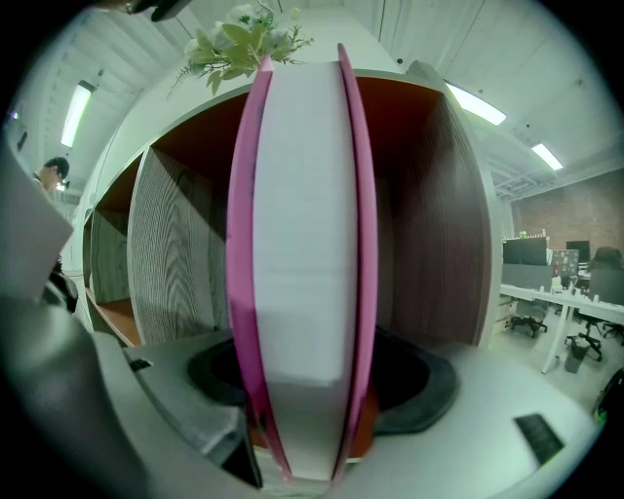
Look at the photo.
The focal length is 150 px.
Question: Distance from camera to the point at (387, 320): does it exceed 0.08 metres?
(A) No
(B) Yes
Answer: B

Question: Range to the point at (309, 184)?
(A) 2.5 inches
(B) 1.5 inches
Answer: A

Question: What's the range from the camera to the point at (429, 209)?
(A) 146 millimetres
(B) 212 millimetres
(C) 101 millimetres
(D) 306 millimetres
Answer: C

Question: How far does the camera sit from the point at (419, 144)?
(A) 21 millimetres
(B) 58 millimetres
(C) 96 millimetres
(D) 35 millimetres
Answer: C

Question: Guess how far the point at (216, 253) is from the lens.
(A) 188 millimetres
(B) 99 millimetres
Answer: A

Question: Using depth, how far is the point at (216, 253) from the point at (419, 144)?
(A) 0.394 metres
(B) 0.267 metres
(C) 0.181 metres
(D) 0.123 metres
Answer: B

